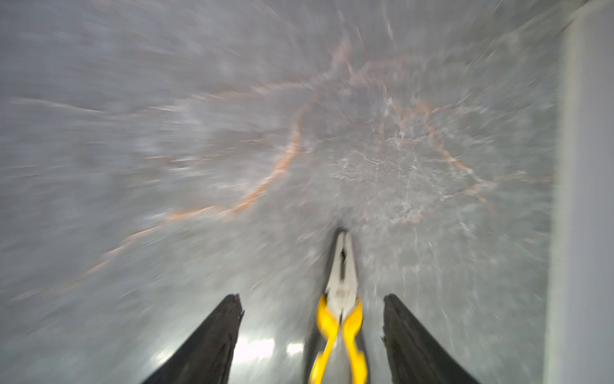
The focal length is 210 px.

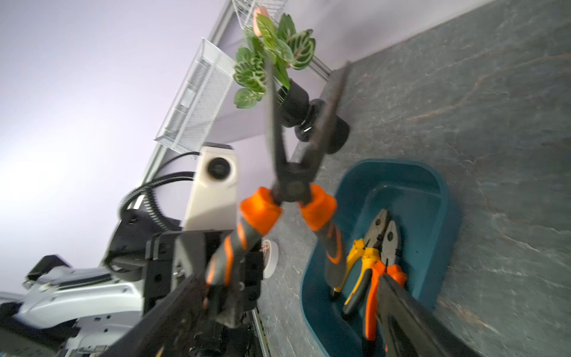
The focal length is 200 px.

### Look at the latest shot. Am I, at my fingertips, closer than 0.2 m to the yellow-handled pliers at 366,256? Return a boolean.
False

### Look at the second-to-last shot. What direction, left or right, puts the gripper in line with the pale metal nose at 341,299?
right

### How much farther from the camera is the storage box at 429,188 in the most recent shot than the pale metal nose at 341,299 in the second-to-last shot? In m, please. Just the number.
0.114

